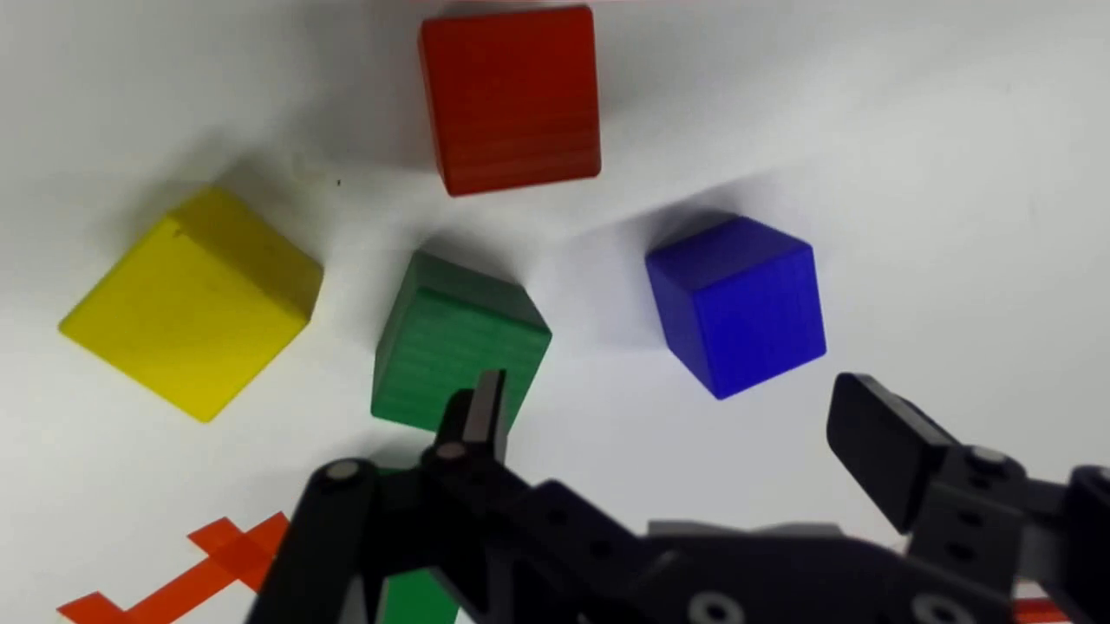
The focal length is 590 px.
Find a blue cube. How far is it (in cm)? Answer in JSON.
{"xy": [757, 317], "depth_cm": 22.4}
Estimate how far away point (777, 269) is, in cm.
21.8
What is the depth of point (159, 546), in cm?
25.6
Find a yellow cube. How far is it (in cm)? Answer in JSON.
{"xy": [186, 317], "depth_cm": 17.6}
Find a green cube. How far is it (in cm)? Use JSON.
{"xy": [459, 356], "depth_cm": 20.1}
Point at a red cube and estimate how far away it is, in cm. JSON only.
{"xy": [520, 99], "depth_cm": 17.6}
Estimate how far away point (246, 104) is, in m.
0.20
